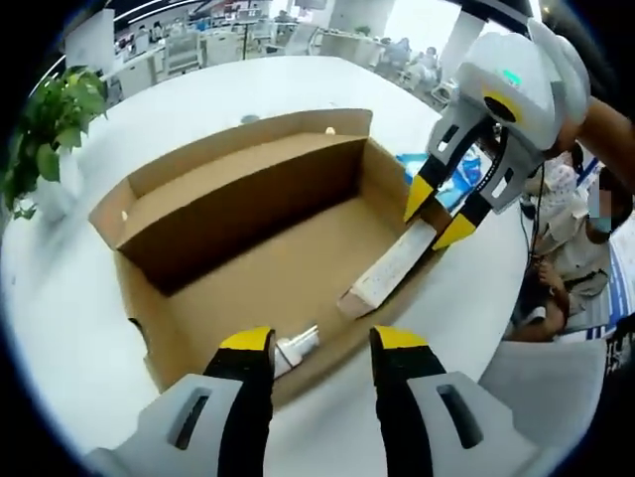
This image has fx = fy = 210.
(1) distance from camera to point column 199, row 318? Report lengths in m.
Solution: 0.17 m
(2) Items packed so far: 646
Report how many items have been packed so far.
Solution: 646 items
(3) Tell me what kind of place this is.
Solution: It is a bright, open office with a white table in the foreground.
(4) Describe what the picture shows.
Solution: Grippers with yellow tips work around an open brown cardboard box, one of them at a long narrow carton, with a plant and people in the background.
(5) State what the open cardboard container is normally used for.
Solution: Storing or shipping items
